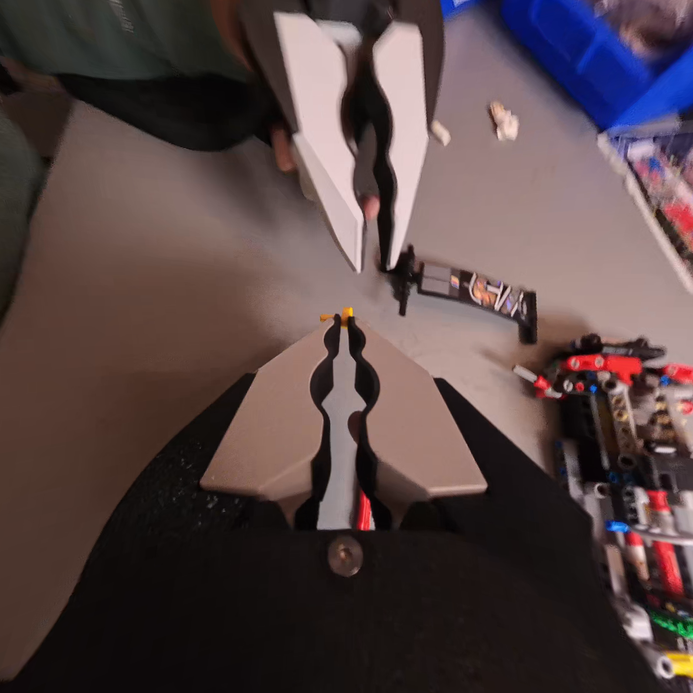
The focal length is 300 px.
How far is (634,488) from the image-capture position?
0.529 ft

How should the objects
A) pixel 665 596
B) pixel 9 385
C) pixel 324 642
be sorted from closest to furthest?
pixel 324 642, pixel 665 596, pixel 9 385

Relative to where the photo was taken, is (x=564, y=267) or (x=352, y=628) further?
(x=564, y=267)

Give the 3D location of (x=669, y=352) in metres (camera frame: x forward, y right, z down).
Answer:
(0.220, 0.239, 0.005)

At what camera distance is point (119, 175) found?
22.6 cm

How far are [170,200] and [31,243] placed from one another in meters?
0.094

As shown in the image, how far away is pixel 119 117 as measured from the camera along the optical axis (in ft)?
0.790

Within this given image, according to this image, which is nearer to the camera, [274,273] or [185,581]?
[185,581]

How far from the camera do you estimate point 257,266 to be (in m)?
0.214

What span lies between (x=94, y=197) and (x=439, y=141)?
0.922 ft

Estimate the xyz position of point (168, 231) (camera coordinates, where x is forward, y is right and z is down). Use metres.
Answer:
(0.216, -0.129, -0.083)

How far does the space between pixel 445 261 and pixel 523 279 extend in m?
0.062

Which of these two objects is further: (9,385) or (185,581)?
(9,385)

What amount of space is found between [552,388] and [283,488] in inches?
7.24

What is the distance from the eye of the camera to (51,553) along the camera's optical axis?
0.153 m

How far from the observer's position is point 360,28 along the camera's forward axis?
0.137 metres

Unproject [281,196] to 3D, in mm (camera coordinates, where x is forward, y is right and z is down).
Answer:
(233, -51, -118)

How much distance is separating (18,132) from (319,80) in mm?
231

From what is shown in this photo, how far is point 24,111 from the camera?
9.42 inches

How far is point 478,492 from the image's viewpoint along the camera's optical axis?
0.063 meters

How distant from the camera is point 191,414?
18.0 centimetres

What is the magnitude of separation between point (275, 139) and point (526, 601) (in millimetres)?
220

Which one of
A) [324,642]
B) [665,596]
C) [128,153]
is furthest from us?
[128,153]
